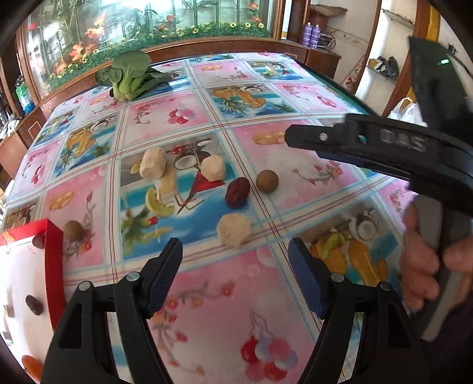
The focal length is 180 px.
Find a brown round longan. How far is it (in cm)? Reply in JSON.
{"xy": [267, 181], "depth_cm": 15.9}
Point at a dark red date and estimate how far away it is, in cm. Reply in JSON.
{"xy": [237, 192], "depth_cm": 15.5}
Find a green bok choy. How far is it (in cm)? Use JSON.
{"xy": [130, 77], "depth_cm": 24.8}
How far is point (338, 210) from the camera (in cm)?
16.4
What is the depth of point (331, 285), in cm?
6.6
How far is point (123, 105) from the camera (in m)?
0.273
